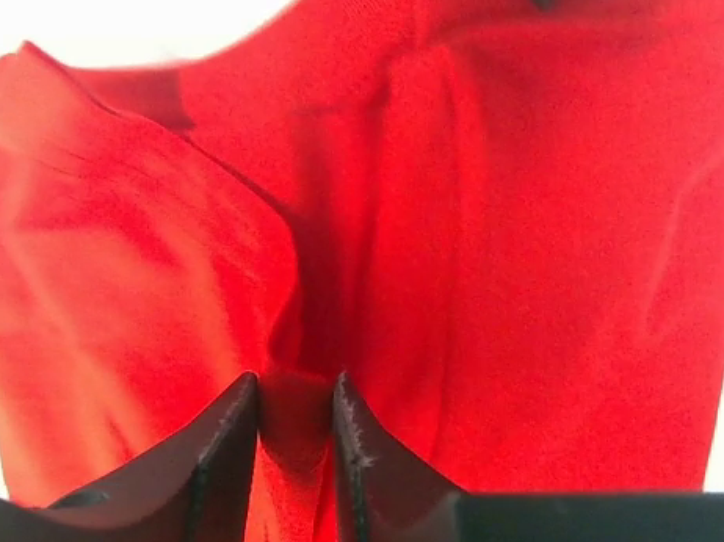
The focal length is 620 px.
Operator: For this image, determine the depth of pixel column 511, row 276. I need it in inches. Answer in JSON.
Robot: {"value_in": 6.0}
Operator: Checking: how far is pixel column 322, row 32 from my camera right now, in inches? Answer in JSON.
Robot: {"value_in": 6.7}
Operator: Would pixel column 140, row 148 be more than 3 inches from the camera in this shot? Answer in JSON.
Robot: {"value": true}
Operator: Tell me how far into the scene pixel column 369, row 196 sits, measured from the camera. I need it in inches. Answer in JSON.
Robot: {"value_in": 6.6}
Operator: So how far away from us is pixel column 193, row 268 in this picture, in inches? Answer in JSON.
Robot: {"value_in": 7.0}
